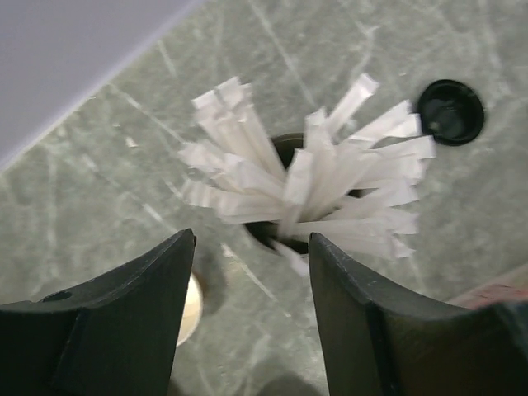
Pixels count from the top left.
[INFO] tool tip to the black lid at (450, 109): 401 mm
